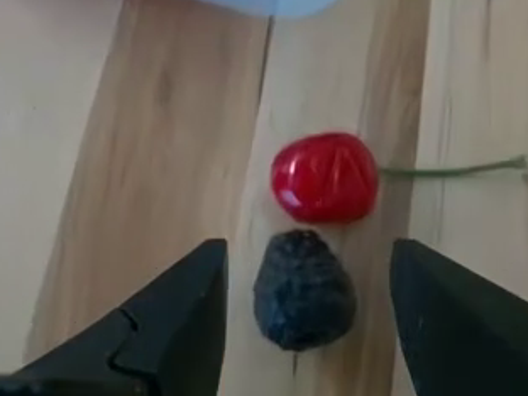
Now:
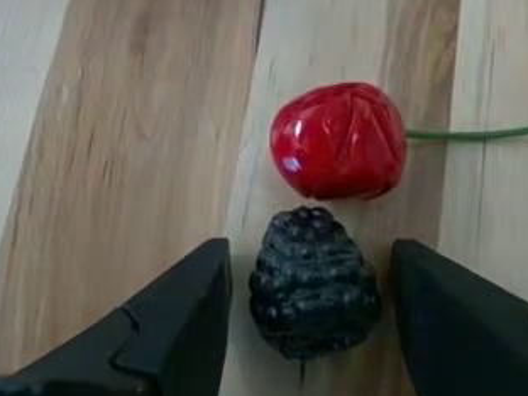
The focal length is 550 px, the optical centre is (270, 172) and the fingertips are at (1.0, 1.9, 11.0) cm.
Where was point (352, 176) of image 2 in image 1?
[335, 206]
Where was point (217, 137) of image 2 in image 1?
[226, 173]
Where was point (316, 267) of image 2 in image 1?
[305, 276]
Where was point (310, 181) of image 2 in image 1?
[301, 210]
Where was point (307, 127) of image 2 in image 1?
[299, 167]
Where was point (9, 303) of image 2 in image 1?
[56, 307]
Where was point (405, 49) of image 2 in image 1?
[379, 102]
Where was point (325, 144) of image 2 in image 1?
[313, 181]
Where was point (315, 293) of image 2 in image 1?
[304, 297]
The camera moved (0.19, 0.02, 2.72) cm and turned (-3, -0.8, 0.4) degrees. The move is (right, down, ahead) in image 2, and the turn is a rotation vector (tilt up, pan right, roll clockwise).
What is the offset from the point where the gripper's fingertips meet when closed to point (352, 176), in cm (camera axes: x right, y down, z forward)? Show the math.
Same point in image 1: (335, 206)
Lens distortion: small
Corrected for the turn = (335, 206) rotated by (3, 0.8, -0.4) degrees = (343, 177)
Shift in x = 343 - 352 = -9 px, too small to triangulate
Depth by eye ≈ 9.9 cm
Right of the camera = (x - centre x) × depth / focal length = (352 - 270) × 9.9 / 550 = 1.5 cm
Down from the camera = (y - centre y) × depth / focal length = (176 - 172) × 9.9 / 550 = 0.1 cm
From the fingertips = (right, down, depth) - fingertips = (1.5, 0.1, 9.9) - (1.0, 1.9, 11.0) = (0.5, -1.8, -1.1) cm
Between the fingers? no
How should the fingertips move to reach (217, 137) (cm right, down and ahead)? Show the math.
Same point in image 1: (226, 173)
Lens distortion: small
Corrected for the turn = (226, 173) rotated by (3, 0.8, -0.4) degrees = (234, 144)
Shift in x = 234 - 217 = 17 px
Pixels from centre = 234 - 270 = -36 px
Depth = (focal length × move right - pixels from centre × move ahead) / shift = (550 × 0.19 - (-36) × 2.72) / 17 = (104.5 - (-97.92)) / 17 = 202.42 / 17 = 11.9 cm
Right of the camera = (x - centre x) × depth / focal length = (217 - 270) × 11.9 / 550 = -1.1 cm
Down from the camera = (y - centre y) × depth / focal length = (137 - 172) × 11.9 / 550 = -0.8 cm
From the fingertips = (right, down, depth) - fingertips = (-1.1, -0.8, 11.9) - (1.0, 1.9, 11.0) = (-2.1, -2.7, 0.9) cm
Between the fingers? no
